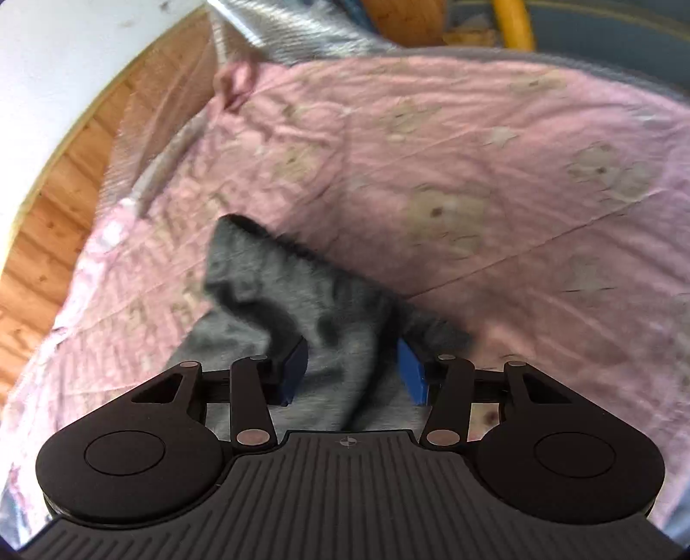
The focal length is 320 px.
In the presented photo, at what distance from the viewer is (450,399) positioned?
0.232 feet

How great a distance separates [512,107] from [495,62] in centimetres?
9.5

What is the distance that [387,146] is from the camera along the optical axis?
0.271 metres

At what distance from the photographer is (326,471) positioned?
0.158 ft

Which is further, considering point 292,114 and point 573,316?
point 292,114

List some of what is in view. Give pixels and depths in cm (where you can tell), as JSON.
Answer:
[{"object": "shorts", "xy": [284, 292]}, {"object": "yellow pole", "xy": [513, 21], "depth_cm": 74.7}]

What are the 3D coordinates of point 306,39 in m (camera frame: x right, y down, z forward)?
(-0.088, -0.455, 0.517)

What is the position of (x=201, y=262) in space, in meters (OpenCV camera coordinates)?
(-0.162, -0.006, 0.323)

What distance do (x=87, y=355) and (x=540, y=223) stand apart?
61.2cm

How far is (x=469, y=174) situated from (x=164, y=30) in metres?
0.684

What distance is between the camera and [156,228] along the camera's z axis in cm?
44.4

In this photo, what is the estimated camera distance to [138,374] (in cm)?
28.7

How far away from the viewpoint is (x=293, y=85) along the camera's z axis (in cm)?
47.2

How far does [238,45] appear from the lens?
1.733ft

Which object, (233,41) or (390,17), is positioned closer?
(233,41)

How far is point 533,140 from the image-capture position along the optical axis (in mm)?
200

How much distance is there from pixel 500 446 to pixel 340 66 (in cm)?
51.4

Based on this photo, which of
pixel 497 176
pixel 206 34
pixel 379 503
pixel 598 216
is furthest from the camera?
pixel 206 34
